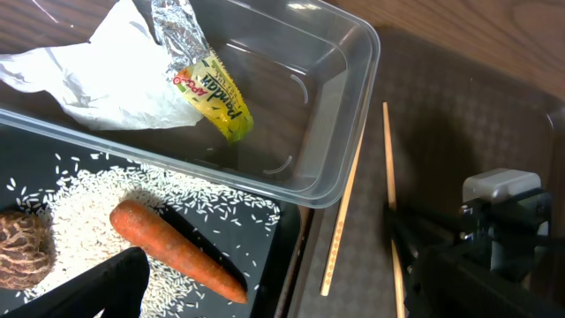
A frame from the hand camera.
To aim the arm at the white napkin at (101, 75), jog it 15cm to the left and 3cm up.
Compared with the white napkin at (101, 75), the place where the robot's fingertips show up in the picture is lower.
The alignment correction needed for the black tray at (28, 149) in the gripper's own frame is 21cm to the left and 2cm down.
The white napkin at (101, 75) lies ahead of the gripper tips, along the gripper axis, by 17cm.
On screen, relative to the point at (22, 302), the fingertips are higher.
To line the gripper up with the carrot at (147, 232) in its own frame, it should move 11cm to the left and 8cm down.
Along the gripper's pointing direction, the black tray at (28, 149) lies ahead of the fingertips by 14cm.
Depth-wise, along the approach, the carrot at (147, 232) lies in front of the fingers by 10cm.
